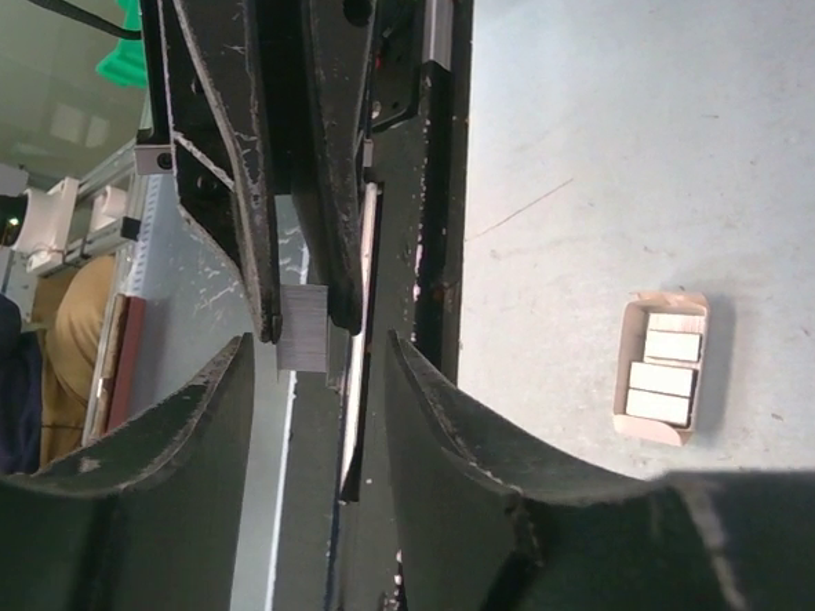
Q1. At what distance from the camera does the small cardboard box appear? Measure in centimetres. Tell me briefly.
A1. The depth at the small cardboard box is 26.1 centimetres.

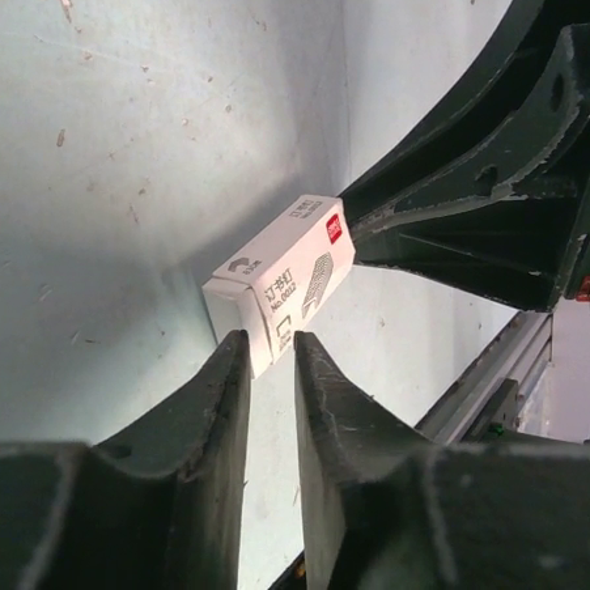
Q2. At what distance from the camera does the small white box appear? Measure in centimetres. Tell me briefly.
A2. The depth at the small white box is 15.8 centimetres.

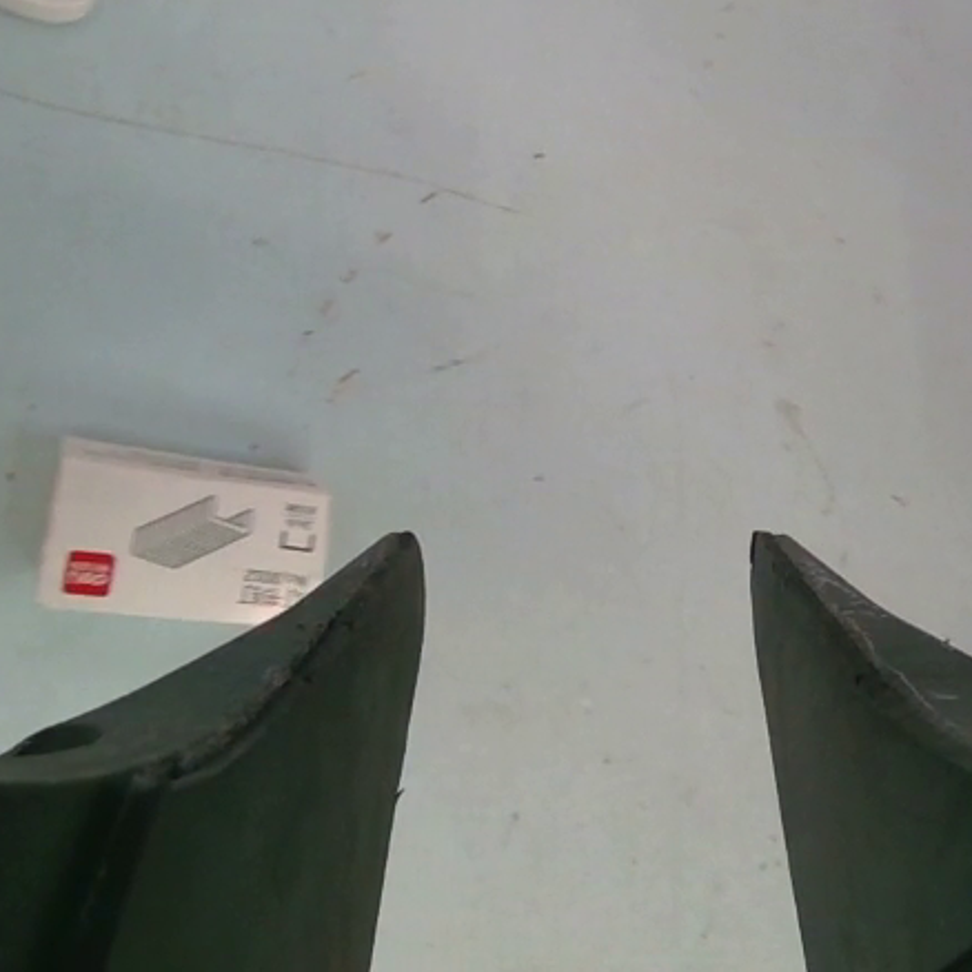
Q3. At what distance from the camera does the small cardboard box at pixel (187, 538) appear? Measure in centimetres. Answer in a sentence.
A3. The depth at the small cardboard box at pixel (187, 538) is 19.3 centimetres.

